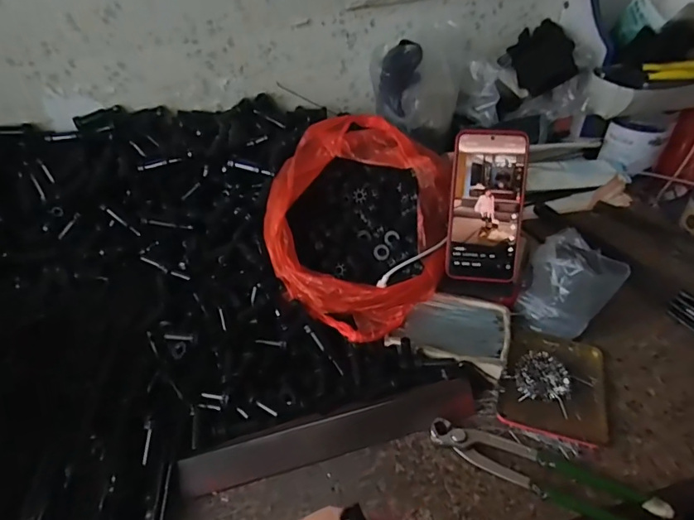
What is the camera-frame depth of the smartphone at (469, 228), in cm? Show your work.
Opposite edges: (493, 129), (483, 282)
Physical span across the view ≈ 16.8 cm
Span in pixels = √((493 − 483)² + (282 − 129)²) = 153 px
Focal length ≈ 460 px
Distance = focal length × physical span ÷ span in pixels = 460 × 16.8 ÷ 153 = 50.5 cm
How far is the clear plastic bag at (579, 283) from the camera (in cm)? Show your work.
Opposite edges: (598, 250), (534, 330)
Physical span across the view ≈ 11.8 cm
Span in pixels = √((598 − 534)² + (330 − 250)²) = 102 px
Distance = focal length × physical span ÷ span in pixels = 460 × 11.8 ÷ 102 = 53.2 cm
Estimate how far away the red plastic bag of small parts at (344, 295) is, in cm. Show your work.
Opposite edges: (357, 114), (357, 343)
Physical span across the view ≈ 27.2 cm
Span in pixels = 343 − 114 = 229 px
Distance = focal length × physical span ÷ span in pixels = 460 × 27.2 ÷ 229 = 54.6 cm
